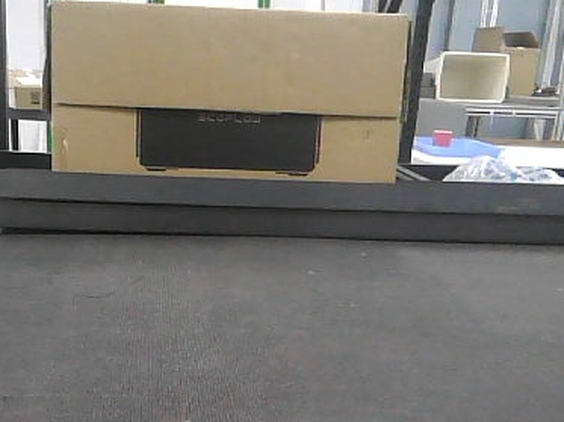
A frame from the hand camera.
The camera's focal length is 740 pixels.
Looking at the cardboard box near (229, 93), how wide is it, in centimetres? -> 20.8 centimetres or so.
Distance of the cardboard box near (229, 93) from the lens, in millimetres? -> I'd estimate 953 millimetres.
